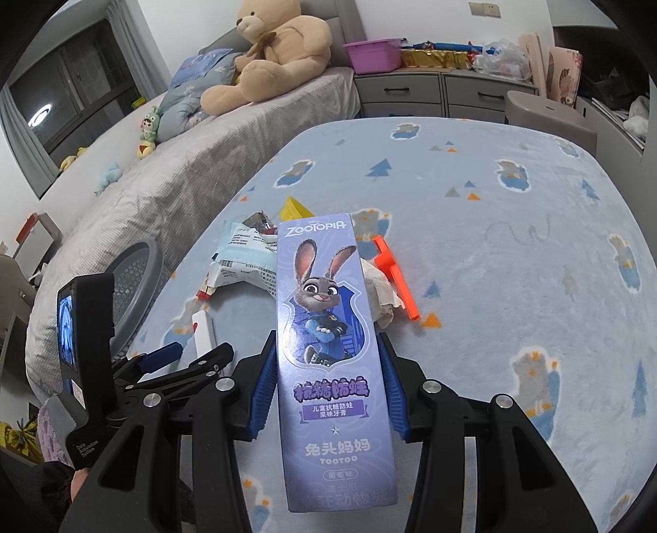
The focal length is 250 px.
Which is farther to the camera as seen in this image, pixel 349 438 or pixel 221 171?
pixel 221 171

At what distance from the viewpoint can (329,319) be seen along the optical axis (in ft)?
0.36

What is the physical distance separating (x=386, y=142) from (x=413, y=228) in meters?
0.23

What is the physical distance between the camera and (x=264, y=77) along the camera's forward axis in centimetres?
68.7

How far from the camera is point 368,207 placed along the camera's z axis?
0.29 m

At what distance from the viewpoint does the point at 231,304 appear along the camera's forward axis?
25.4 cm

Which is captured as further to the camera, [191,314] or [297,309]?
[191,314]

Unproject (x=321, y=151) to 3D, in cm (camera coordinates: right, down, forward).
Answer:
(-1.4, -22.8, 42.9)

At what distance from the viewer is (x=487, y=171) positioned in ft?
0.92

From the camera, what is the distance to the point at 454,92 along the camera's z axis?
83.4cm

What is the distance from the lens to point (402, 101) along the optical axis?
3.301 feet

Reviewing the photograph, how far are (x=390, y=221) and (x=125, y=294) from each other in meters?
0.56

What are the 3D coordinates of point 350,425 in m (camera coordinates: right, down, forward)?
(0.008, 0.057, 0.082)

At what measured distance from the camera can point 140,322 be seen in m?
0.28

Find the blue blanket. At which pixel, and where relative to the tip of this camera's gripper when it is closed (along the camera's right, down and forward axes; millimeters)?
[513,229], offset (195, -85, 83)

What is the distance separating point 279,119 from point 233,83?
2.779 ft

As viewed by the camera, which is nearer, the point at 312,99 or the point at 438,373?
the point at 438,373

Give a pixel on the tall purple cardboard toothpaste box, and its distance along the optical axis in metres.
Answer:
[331, 353], 0.100 metres

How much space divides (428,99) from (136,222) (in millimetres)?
1278
